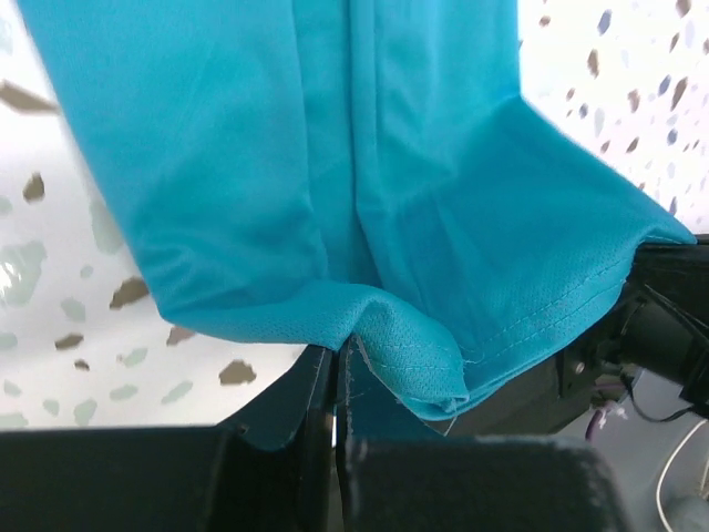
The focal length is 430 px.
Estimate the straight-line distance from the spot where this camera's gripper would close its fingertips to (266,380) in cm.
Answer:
10.6

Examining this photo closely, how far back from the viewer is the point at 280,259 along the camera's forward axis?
0.212 m

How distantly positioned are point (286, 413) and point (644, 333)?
0.400 m

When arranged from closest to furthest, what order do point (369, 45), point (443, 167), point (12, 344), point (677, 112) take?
point (12, 344), point (369, 45), point (443, 167), point (677, 112)

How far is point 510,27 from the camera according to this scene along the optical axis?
0.242m

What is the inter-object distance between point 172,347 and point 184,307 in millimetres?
27

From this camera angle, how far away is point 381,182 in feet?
0.747

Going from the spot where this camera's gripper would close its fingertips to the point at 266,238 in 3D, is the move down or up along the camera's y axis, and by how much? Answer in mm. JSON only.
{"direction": "up", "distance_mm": 39}

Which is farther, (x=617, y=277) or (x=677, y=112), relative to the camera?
(x=677, y=112)

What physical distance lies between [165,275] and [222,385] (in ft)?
0.234

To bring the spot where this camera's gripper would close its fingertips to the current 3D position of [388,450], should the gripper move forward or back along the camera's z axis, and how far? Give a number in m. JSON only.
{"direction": "back", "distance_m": 0.116}

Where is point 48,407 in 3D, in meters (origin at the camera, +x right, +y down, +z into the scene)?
(-0.136, 0.060, 0.185)

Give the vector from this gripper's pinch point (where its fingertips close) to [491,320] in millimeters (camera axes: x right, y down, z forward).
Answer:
(62, -3, 30)

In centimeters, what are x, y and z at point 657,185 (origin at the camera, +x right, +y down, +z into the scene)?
(26.7, -7.6, 38.6)

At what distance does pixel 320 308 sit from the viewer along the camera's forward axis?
0.462ft

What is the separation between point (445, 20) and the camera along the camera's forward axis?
22.3cm

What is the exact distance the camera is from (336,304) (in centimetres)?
14.0

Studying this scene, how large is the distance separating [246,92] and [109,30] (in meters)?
0.053

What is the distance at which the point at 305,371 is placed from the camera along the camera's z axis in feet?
0.342

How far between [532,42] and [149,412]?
299 mm

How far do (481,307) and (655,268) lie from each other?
6.6 cm

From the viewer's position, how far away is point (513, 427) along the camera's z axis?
1.214 feet

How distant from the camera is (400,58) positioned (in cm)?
21.3

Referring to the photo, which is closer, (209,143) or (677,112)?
(209,143)

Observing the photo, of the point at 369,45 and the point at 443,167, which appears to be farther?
the point at 443,167

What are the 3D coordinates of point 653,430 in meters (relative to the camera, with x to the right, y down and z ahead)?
(0.371, 0.205, 0.543)

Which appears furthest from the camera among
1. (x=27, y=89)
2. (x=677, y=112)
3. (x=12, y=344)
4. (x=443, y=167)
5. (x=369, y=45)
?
(x=677, y=112)
